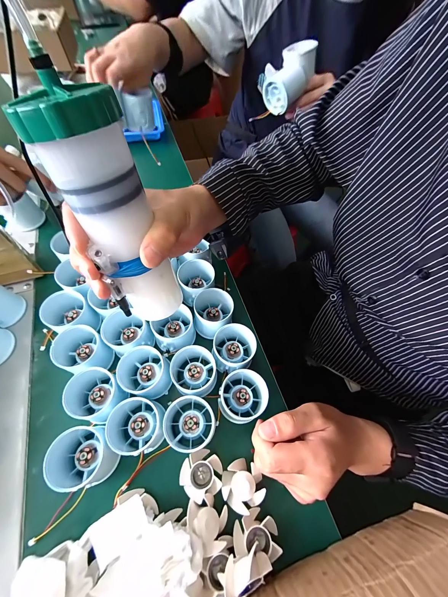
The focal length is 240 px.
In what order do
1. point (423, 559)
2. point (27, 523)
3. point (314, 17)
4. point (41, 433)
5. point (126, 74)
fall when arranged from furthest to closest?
point (314, 17)
point (126, 74)
point (41, 433)
point (27, 523)
point (423, 559)

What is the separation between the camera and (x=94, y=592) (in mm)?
196

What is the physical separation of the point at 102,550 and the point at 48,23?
108.9cm

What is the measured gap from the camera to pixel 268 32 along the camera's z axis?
522mm

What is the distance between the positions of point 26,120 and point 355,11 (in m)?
0.744

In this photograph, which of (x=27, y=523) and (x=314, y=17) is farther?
(x=314, y=17)

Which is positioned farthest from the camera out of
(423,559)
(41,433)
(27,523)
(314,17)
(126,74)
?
(314,17)

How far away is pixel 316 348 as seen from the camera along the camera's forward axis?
0.496 m

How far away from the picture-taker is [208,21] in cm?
50.8

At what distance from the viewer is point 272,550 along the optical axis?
22.4 cm

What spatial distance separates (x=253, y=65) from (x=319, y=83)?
23.7cm

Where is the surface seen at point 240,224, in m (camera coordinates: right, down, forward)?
(0.021, -0.098, 0.313)

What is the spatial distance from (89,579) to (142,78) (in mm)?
626

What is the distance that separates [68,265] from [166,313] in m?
0.183

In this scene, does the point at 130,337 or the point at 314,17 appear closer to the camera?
the point at 130,337

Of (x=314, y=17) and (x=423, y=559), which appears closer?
(x=423, y=559)

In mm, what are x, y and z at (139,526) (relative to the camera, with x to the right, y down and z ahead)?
(-75, 202, 210)

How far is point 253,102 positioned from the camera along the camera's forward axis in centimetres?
62.6

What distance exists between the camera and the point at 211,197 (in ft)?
0.860

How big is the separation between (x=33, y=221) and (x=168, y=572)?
50.8 centimetres

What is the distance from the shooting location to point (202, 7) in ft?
1.637

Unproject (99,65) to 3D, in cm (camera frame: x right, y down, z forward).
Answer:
(-18.7, -35.0, 35.7)

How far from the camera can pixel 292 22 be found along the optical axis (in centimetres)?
51.5
